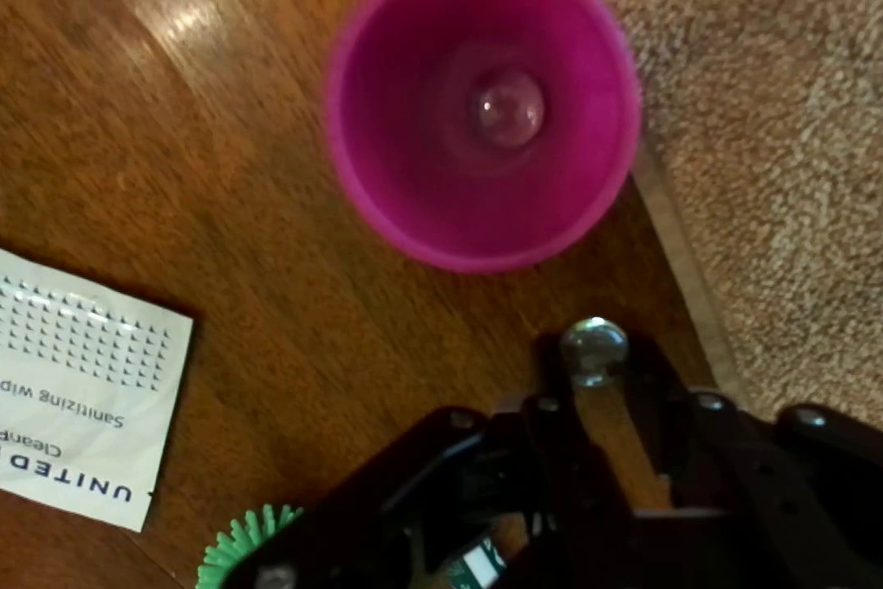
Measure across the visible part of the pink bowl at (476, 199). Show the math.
Real size ≈ 5.8 cm
Edges: (328, 136), (638, 136)
Apparent size = 638 − 328 = 310 px
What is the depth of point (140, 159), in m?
0.15
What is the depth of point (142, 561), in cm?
20.2
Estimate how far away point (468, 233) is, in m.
0.14
